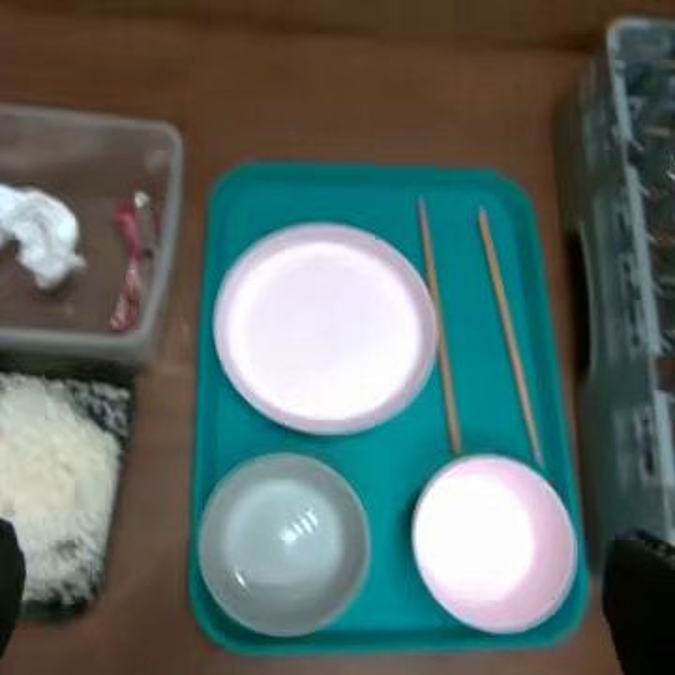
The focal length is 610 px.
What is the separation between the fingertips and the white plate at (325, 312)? ~44.1 centimetres
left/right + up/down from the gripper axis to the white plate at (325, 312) 0.7 centimetres right; 14.1 centimetres down
